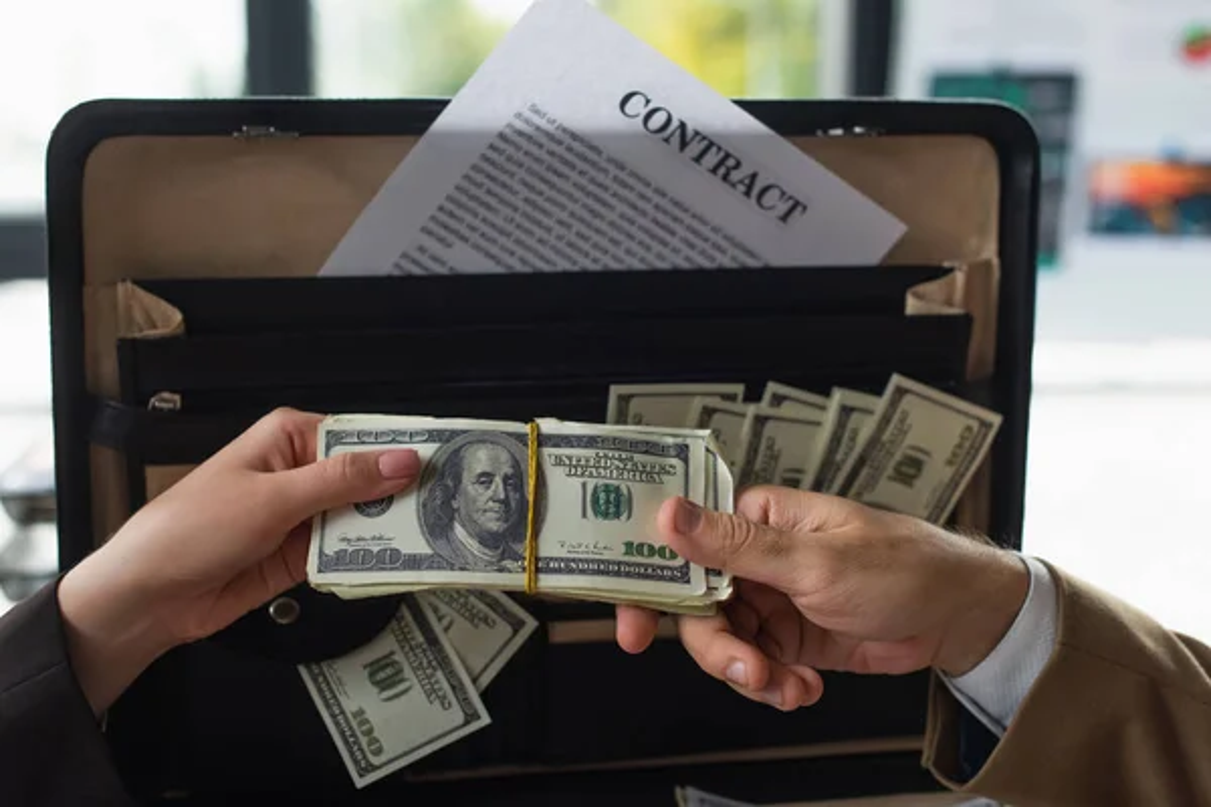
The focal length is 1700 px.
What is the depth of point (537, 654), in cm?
75.1
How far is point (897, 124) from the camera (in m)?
0.75
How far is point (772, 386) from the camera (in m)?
0.74
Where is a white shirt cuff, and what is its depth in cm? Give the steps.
Pixel: (1014, 656)
Endpoints: (981, 721), (1052, 580)
Size in pixels = sqrt((1052 - 981)**2 + (721 - 580)**2) = 158 px
Physical size ~ 6.4 cm
Depth = focal length * physical size / size in pixels = 1700 * 6.4 / 158 = 68.9 cm
